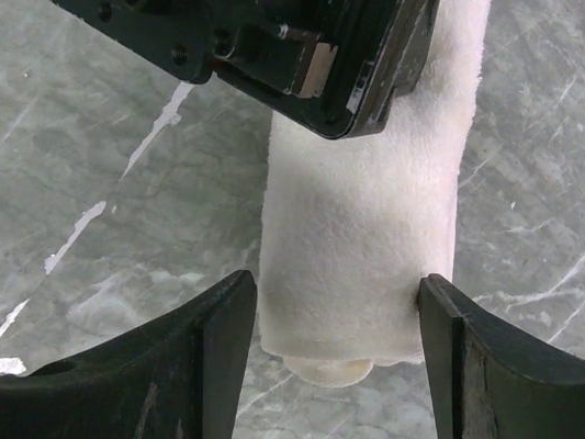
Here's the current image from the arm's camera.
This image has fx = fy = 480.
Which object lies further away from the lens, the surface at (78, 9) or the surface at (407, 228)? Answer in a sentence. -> The surface at (407, 228), it's more distant.
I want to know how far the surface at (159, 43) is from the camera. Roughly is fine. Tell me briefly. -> Depth: 3 inches.
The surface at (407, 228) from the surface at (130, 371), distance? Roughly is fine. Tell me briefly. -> Somewhere around 4 inches.
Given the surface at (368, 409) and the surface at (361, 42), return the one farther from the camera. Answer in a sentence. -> The surface at (368, 409) is the farther one.
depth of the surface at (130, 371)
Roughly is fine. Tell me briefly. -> 3 inches or so.
